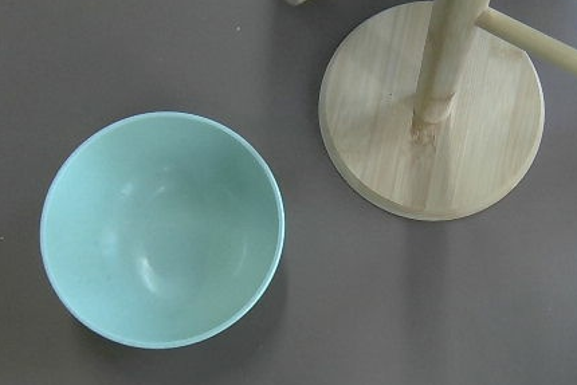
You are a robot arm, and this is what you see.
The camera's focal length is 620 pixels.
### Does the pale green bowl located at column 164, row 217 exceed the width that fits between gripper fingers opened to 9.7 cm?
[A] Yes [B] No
[A]

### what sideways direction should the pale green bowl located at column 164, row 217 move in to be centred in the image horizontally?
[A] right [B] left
[A]

